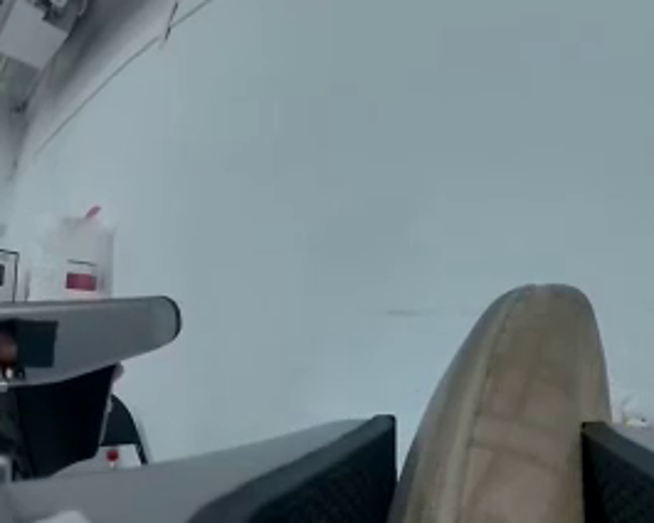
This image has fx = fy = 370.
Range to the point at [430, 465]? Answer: 7.1 cm
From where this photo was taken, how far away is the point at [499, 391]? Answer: 8.1 cm
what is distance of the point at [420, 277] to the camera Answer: 58.7 cm
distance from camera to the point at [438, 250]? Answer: 57.1 cm
